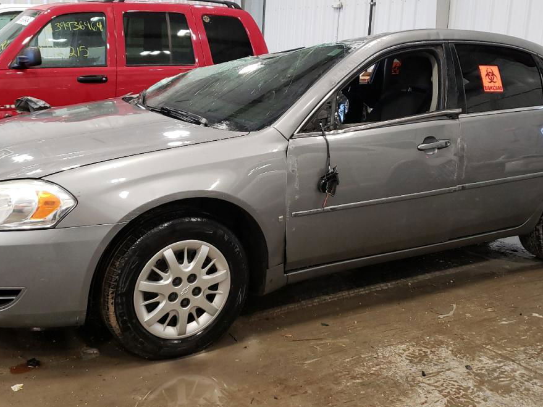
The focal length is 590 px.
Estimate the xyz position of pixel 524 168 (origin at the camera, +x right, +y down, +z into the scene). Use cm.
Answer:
(147, -20, 342)

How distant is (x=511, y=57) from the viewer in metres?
3.48

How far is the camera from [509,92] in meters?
3.41

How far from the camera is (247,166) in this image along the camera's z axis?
101 inches

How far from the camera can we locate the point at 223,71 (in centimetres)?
348

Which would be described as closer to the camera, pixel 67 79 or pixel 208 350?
pixel 208 350

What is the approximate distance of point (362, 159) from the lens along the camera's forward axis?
2.85 meters

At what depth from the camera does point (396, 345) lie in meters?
2.85

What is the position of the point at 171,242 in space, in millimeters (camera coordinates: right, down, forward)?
(-418, 161, 2454)

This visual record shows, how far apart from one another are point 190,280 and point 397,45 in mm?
1637

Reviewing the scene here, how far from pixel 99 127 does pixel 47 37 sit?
2518mm

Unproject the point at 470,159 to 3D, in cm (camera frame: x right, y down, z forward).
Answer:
(108, -24, 319)

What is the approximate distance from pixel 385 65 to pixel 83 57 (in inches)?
109

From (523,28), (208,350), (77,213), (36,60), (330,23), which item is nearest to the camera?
(77,213)

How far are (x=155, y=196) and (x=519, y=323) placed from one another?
6.73ft

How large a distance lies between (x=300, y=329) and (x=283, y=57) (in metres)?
1.50

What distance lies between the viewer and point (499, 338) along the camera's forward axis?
2962 mm

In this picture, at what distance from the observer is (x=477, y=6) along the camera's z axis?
819 centimetres

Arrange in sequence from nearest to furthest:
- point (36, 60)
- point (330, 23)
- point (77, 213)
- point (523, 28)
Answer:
point (77, 213)
point (36, 60)
point (523, 28)
point (330, 23)

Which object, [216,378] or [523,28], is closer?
[216,378]

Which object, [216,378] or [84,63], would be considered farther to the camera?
[84,63]

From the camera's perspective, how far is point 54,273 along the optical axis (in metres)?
2.28

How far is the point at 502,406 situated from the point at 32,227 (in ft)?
6.50
